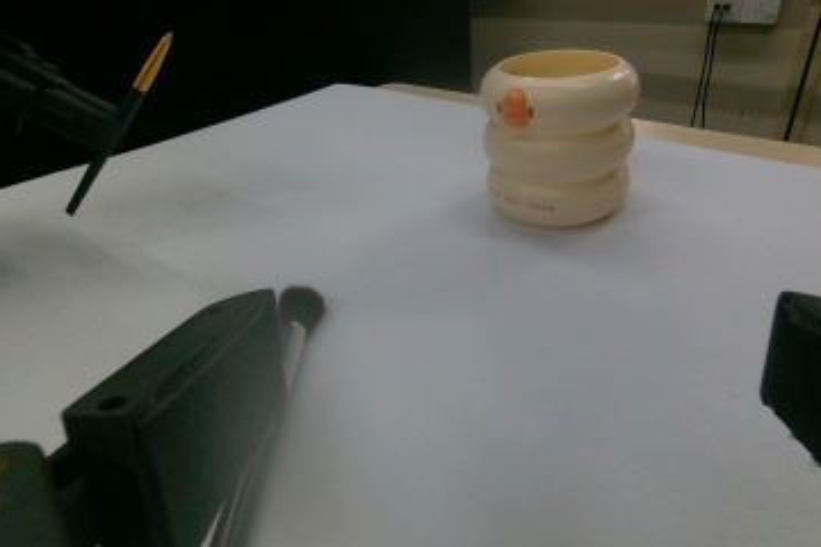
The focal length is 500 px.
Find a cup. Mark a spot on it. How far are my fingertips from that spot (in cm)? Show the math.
Where the fingertips would meet: at (514, 310), depth: about 11.2 cm
Cup: at (559, 94), depth: about 28.9 cm
Ahead = object depth - fingertip depth = 28.9 - 11.2 = 17.7 cm
Right of the fingertips: about 4.1 cm
Down from the fingertips: about -11.3 cm
Total distance = sqrt(ahead^2 + right^2 + down^2) = sqrt(17.7^2 + 4.1^2 + (-11.3)^2) = 21.4 cm
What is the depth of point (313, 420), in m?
0.22
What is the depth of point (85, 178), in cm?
31.8
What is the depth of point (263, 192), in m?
0.43
